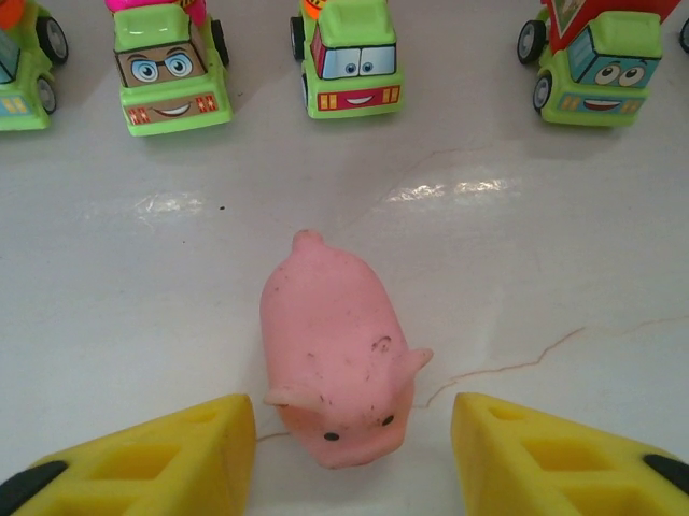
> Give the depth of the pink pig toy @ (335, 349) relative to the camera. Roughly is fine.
82 millimetres
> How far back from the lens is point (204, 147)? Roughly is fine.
129 millimetres
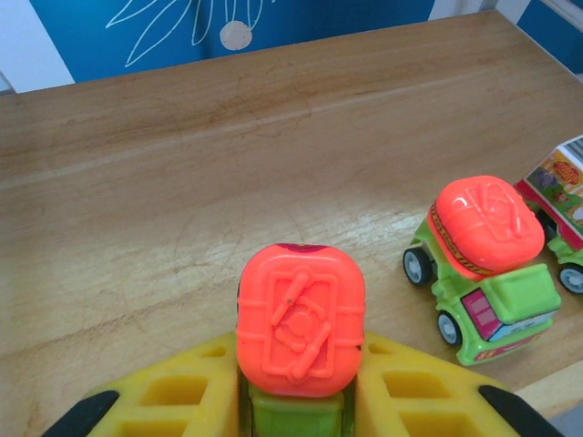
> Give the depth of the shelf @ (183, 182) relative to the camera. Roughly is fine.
144 millimetres
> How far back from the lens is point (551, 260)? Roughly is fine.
133 millimetres
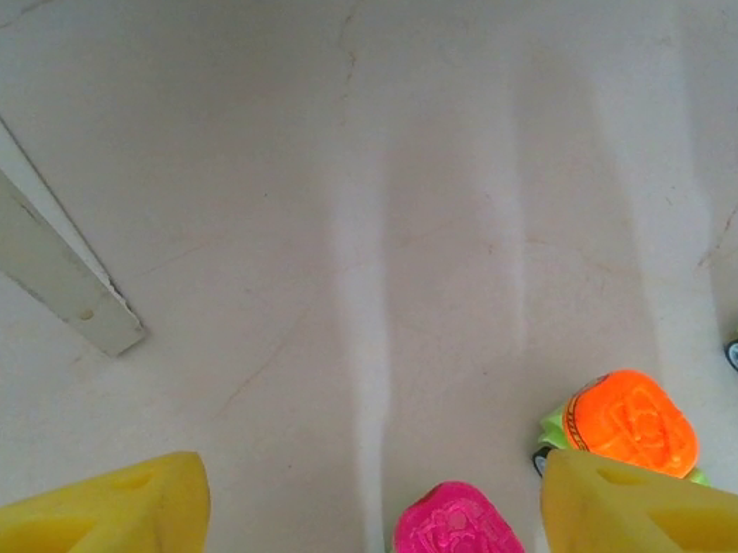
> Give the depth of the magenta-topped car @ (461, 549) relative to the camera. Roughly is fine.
123 millimetres
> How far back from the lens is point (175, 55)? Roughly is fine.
203 millimetres
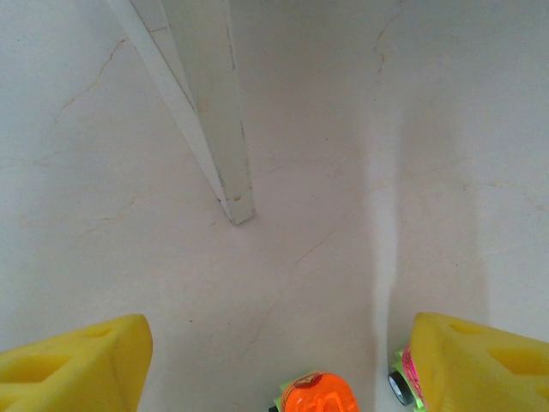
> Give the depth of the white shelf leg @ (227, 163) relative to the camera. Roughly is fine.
107 millimetres
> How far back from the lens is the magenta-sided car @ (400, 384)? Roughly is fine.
135 millimetres
